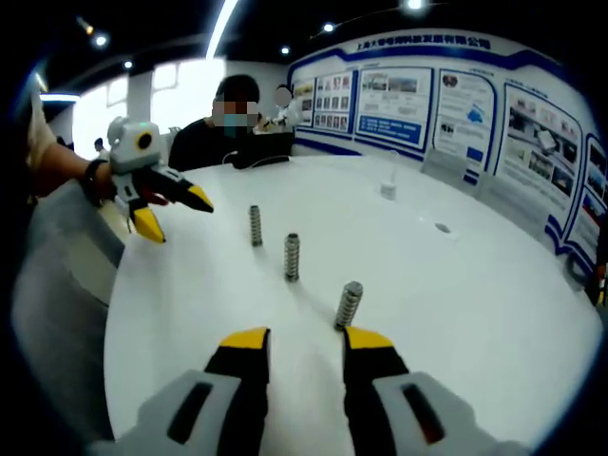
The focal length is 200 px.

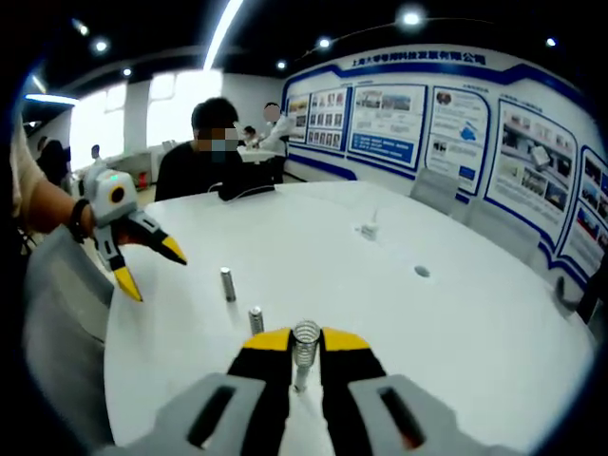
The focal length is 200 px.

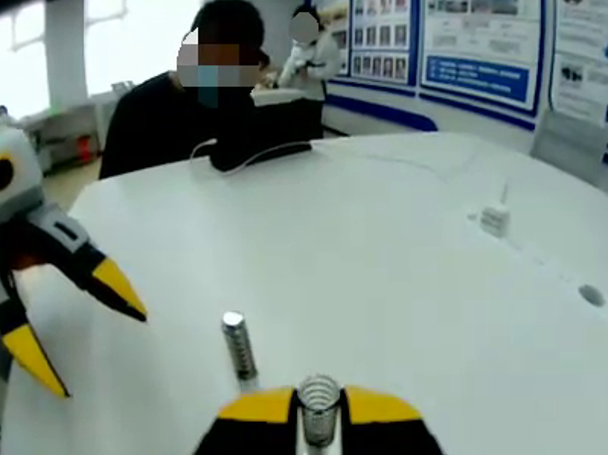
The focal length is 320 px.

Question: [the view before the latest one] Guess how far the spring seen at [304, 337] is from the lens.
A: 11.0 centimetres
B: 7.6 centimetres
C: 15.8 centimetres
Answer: A: 11.0 centimetres

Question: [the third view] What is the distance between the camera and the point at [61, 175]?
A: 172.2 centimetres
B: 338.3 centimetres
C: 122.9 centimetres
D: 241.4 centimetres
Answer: B: 338.3 centimetres

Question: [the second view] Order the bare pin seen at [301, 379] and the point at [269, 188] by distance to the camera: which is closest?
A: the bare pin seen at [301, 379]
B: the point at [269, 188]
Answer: A: the bare pin seen at [301, 379]

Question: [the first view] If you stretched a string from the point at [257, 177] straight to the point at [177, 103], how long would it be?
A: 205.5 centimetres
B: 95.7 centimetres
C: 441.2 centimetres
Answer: C: 441.2 centimetres

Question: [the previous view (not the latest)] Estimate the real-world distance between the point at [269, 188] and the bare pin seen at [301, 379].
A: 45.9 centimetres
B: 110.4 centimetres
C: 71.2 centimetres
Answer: C: 71.2 centimetres

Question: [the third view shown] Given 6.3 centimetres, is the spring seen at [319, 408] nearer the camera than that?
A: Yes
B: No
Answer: B: No

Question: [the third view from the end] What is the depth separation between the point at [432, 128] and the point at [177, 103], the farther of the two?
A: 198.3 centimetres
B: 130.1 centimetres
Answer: B: 130.1 centimetres

